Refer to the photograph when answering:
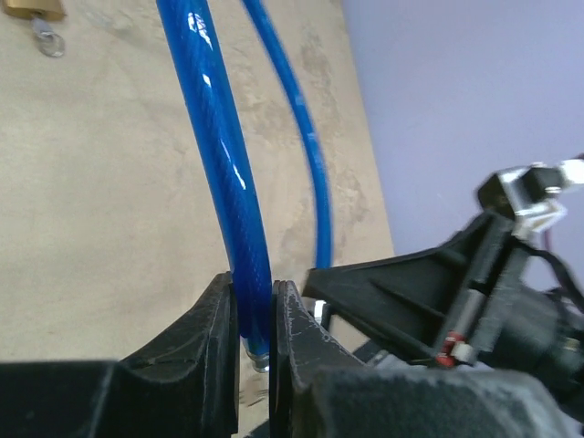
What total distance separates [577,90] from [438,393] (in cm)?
68.5

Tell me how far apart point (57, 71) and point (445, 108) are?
23.11 inches

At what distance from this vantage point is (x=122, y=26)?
0.312 metres

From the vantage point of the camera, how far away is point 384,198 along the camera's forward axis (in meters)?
0.735

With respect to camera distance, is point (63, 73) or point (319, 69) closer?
point (63, 73)

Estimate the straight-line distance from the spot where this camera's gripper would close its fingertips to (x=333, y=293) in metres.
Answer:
0.099

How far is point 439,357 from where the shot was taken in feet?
0.716

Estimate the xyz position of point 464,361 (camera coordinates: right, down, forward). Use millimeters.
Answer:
(93, 77, 212)

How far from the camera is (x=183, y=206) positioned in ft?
1.082

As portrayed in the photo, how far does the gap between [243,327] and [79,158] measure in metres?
0.226

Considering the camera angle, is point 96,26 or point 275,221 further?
point 275,221

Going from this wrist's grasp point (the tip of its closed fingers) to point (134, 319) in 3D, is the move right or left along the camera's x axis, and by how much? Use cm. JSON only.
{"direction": "left", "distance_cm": 9.9}

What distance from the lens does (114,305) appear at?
26.4 cm

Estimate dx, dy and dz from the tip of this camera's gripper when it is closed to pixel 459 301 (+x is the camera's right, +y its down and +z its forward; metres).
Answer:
(0.108, 0.022, 0.078)

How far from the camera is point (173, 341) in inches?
3.27

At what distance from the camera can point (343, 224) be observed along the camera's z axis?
21.76 inches

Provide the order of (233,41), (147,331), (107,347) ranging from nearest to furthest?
(107,347) → (147,331) → (233,41)

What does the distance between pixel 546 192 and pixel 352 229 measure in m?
0.328

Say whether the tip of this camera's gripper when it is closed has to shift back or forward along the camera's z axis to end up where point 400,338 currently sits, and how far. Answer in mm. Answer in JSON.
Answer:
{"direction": "forward", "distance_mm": 73}

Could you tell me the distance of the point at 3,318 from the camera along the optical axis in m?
0.211

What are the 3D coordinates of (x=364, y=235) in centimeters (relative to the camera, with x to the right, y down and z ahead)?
(11.0, 2.6, 60.1)

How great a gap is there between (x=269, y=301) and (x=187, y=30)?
0.075m

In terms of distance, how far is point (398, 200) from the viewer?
2.364 feet

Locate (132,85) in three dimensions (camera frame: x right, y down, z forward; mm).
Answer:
(-128, -107, 310)

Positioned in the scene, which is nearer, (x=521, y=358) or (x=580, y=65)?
(x=521, y=358)

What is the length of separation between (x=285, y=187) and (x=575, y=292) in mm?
291

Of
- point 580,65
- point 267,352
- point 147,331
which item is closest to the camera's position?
point 267,352
